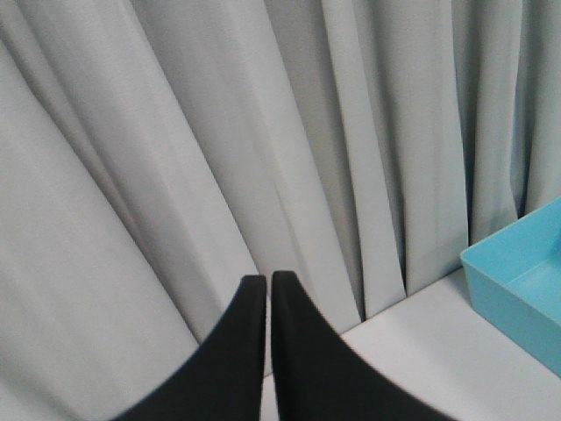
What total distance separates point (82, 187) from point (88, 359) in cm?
23.0

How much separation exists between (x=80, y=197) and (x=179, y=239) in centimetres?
11.1

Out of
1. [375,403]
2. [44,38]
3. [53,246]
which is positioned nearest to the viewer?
[375,403]

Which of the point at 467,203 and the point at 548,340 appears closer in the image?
the point at 548,340

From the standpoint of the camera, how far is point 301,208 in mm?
509

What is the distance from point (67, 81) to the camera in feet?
1.240

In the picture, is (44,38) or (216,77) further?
(216,77)

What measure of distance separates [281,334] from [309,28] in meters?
0.408

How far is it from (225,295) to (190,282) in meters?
0.046

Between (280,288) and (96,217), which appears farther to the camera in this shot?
(96,217)

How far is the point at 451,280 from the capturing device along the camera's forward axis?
695mm

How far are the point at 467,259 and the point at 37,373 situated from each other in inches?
22.02

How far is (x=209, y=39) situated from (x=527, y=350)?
538mm

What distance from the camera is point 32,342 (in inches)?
18.93

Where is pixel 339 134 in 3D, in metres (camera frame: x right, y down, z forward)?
(0.070, -0.067, 0.513)

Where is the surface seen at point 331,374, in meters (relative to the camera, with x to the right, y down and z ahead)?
(0.008, 0.030, 0.070)

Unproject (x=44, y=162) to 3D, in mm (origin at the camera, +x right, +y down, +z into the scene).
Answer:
(-210, -25, 385)

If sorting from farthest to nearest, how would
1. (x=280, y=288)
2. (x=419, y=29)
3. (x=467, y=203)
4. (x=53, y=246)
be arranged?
1. (x=467, y=203)
2. (x=419, y=29)
3. (x=53, y=246)
4. (x=280, y=288)

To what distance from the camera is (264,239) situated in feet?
1.789

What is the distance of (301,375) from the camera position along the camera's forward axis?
7.0cm

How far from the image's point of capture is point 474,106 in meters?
0.588

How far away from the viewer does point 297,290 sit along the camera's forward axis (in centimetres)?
10.3

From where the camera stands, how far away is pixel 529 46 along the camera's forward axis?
0.598m
